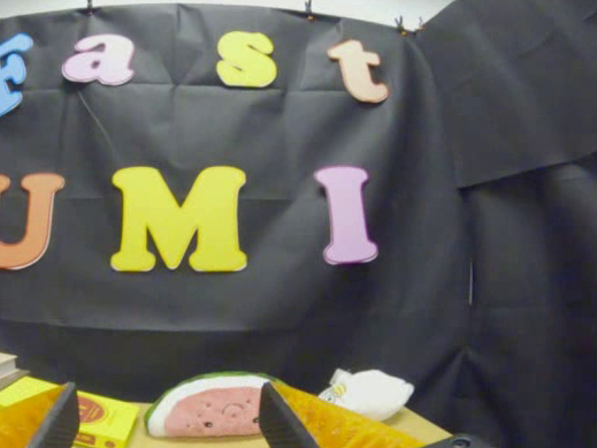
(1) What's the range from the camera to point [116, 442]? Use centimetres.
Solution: About 45.8 cm from the camera.
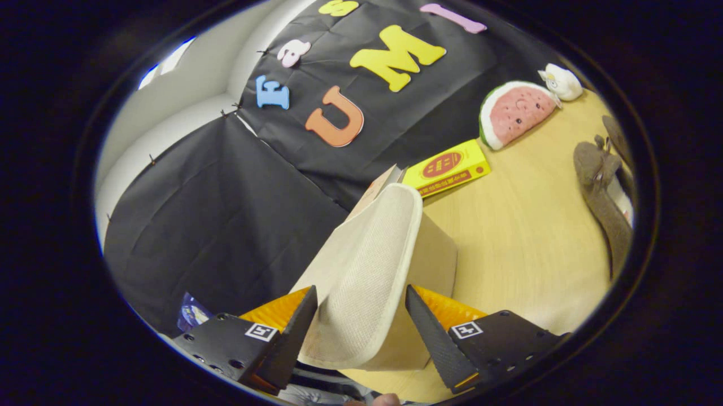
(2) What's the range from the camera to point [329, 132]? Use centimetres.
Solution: About 88.2 cm from the camera.
